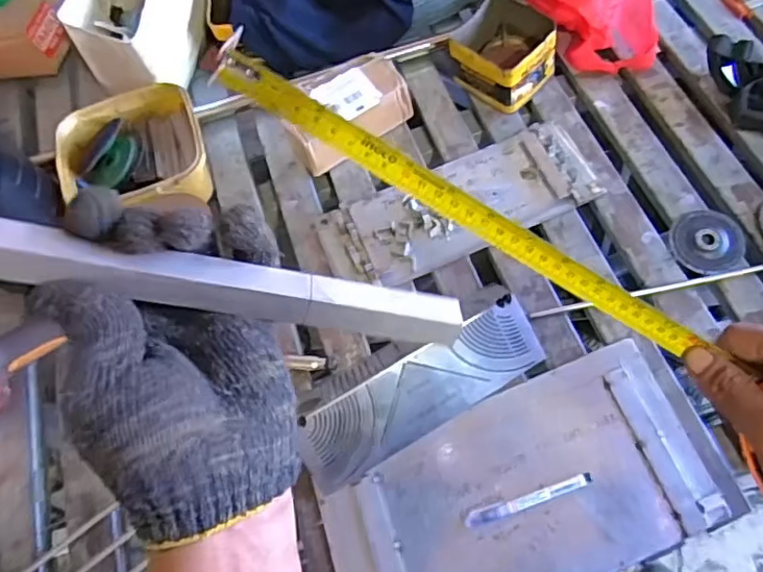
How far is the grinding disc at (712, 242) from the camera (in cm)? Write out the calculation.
Endpoints: (668, 241), (746, 241)
Actual span ≈ 9.7 cm
Span in pixels = 746 - 668 = 78 px
Focal length ≈ 630 px
Distance = focal length · actual span / span in pixels = 630 · 9.7 / 78 = 78.3 cm
